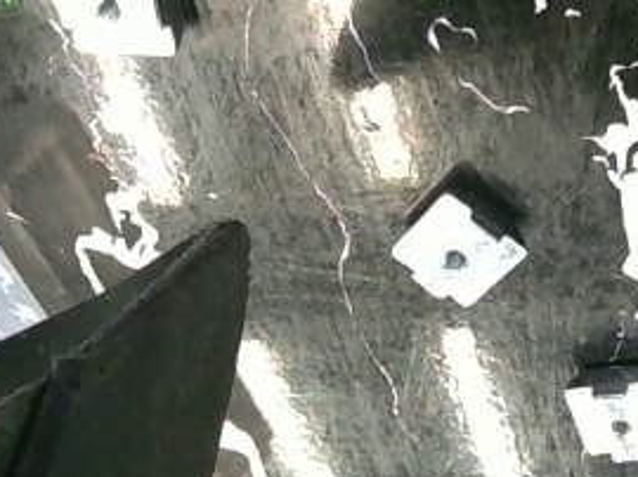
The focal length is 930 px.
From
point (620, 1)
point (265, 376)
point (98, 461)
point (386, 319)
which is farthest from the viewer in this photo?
point (265, 376)

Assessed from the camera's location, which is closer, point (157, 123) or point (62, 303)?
point (157, 123)

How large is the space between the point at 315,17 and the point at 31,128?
69mm

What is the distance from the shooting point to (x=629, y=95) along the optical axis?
150 millimetres

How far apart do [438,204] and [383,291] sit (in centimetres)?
3.2

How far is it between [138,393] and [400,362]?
0.350ft

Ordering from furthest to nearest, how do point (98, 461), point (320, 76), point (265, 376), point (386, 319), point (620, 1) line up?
1. point (265, 376)
2. point (386, 319)
3. point (320, 76)
4. point (620, 1)
5. point (98, 461)

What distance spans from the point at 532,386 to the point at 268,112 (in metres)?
0.082

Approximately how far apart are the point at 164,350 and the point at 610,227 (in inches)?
3.58

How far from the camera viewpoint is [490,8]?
149 millimetres

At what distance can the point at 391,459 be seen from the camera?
22.7 cm

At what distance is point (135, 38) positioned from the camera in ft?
0.546

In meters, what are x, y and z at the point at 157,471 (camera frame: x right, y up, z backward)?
(-0.018, -0.026, -0.114)

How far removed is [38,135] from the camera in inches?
7.79

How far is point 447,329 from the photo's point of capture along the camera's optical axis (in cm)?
19.6

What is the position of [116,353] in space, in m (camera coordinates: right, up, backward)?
(-0.020, -0.011, -0.100)

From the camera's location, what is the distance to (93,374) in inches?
3.73

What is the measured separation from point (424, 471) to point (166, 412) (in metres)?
0.124

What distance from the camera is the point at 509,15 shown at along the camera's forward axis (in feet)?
0.488

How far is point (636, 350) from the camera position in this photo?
0.184 meters

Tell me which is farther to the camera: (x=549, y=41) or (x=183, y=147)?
(x=183, y=147)

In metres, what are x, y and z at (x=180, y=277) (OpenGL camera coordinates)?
(-0.017, -0.004, -0.121)

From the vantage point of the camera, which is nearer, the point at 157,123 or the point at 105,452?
the point at 105,452
